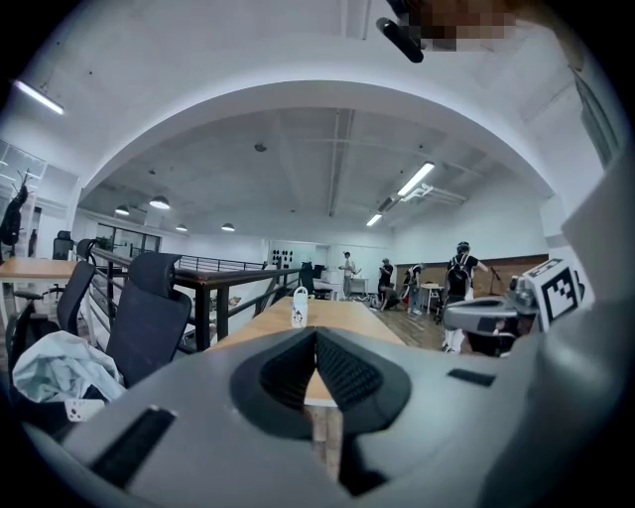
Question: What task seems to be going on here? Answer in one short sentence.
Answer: A gripper seems to be reaching towards a bottle on a table.

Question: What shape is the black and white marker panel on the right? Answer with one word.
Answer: Square

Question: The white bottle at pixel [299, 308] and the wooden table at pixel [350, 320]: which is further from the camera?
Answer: the wooden table

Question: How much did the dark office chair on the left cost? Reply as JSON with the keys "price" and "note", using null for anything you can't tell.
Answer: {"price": null, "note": "The photo doesn't show what the chair cost."}

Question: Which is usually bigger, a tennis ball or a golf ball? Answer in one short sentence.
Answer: A tennis ball is bigger than a golf ball.

